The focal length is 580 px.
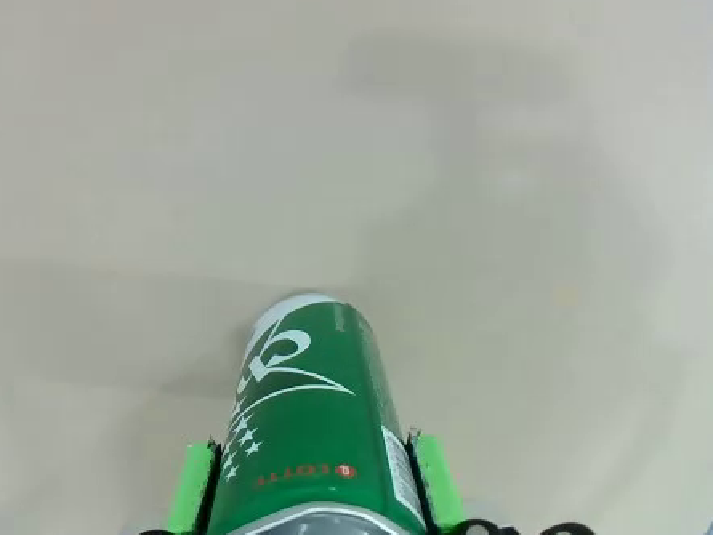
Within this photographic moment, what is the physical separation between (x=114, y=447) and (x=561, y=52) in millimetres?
244

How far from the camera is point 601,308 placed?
22.9cm

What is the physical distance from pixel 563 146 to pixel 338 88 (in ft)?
0.28

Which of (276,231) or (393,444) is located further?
(276,231)

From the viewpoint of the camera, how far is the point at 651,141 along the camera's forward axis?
211mm

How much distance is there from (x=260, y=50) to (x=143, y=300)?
10.3cm

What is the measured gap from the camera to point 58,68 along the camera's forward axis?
186 millimetres

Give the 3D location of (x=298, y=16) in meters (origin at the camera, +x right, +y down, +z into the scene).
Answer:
(-0.019, -0.087, 0.190)

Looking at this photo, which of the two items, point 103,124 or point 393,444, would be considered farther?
point 103,124

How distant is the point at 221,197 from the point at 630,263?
16.5cm

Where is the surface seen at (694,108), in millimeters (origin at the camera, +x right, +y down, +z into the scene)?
(140, -66, 208)

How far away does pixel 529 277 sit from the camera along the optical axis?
22.3cm

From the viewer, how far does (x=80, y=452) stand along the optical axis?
9.10 inches

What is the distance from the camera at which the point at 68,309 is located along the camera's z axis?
0.21 meters

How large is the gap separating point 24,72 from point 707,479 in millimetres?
374

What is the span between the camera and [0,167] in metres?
0.19

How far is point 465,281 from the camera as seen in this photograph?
22.1 centimetres

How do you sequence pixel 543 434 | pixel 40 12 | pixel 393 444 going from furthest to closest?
pixel 543 434 > pixel 40 12 > pixel 393 444

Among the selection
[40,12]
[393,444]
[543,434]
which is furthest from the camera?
[543,434]

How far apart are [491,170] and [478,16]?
0.06m

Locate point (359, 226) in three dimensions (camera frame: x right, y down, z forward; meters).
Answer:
(0.001, -0.015, 0.212)

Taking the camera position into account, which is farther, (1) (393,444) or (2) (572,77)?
(2) (572,77)

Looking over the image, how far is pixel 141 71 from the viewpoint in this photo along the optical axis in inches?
7.47
